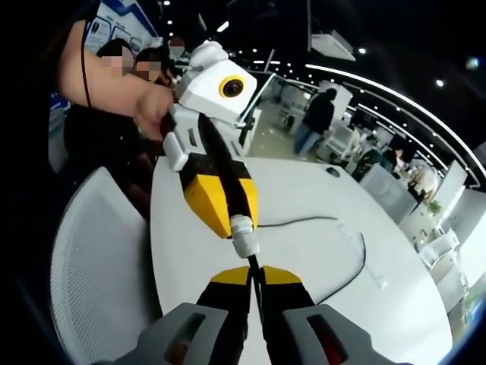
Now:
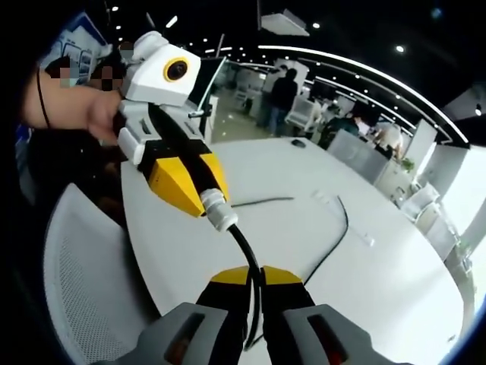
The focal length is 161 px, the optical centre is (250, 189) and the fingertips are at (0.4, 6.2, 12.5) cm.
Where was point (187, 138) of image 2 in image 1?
[231, 158]
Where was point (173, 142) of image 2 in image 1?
[216, 160]
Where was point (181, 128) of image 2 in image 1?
[227, 147]
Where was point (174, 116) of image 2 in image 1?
[222, 132]
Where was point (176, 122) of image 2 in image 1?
[223, 139]
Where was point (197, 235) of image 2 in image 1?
[215, 246]
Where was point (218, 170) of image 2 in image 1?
[254, 198]
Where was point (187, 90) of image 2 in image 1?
[239, 110]
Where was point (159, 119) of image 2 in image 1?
[207, 132]
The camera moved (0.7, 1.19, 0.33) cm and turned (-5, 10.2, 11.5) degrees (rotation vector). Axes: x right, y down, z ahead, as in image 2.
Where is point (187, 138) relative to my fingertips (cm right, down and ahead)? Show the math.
Match in image 1: (231, 158)
Lens distortion: too large to triangulate
Depth by eye ≈ 14.0 cm
Right of the camera ≈ -6.0 cm
Down from the camera ≈ -4.9 cm
From the fingertips = (right, down, depth) - fingertips = (-6.0, -4.9, 14.0) - (0.4, 6.2, 12.5) = (-6.4, -11.1, 1.5) cm
Between the fingers? no
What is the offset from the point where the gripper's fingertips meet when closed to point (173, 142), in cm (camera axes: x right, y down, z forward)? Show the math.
Match in image 1: (216, 160)
Lens distortion: too large to triangulate
Depth by eye ≈ 13.5 cm
Right of the camera ≈ -7.3 cm
Down from the camera ≈ -4.4 cm
From the fingertips = (right, down, depth) - fingertips = (-7.3, -4.4, 13.5) - (0.4, 6.2, 12.5) = (-7.7, -10.6, 1.0) cm
Between the fingers? no
